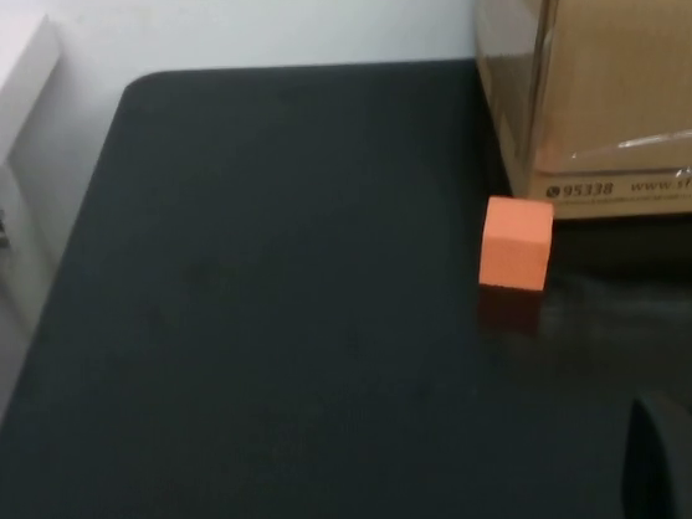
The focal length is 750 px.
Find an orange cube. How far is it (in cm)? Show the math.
Pixel: (517, 231)
Endpoints: (507, 331), (521, 200)
Apparent span = √((521 - 507)² + (331 - 200)²) = 132 px
True span ≈ 7.6 cm
Distance from the camera = focal length · true span / apparent span = 750 · 7.6 / 132 = 43.2 cm
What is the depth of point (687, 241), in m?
0.459
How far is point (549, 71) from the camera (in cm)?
39.0
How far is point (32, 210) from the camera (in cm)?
71.6
